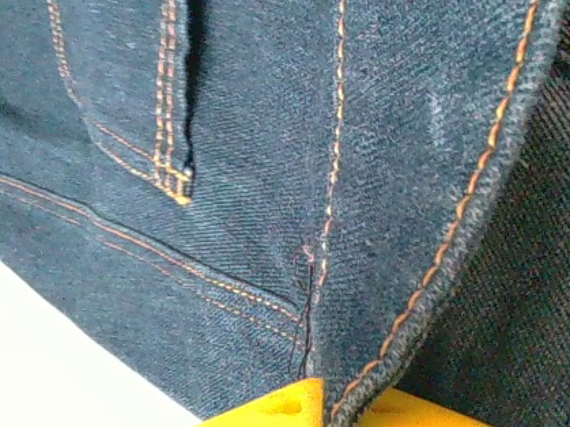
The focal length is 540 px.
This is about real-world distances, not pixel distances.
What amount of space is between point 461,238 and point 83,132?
0.189 m

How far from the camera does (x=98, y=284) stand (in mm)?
222

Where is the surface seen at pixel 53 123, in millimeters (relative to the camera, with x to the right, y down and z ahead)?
(-99, -39, 238)

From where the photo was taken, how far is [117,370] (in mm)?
234

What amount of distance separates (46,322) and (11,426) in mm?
81

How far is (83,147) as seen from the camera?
0.733 feet

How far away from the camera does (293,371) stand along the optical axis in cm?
15.5

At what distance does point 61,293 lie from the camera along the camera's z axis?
245mm

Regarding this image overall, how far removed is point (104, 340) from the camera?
0.220 meters

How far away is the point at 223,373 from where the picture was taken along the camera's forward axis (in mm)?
176

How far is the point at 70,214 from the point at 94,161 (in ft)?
0.118

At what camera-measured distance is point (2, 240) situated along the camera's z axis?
27.8cm

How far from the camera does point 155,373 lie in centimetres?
19.9

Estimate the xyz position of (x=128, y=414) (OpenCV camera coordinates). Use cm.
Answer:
(-6.5, 8.4, 23.1)

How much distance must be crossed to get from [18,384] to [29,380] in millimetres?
14

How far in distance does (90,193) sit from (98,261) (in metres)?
0.028

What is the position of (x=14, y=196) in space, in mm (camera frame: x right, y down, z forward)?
(-129, -8, 266)

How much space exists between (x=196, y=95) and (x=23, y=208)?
14.6 centimetres
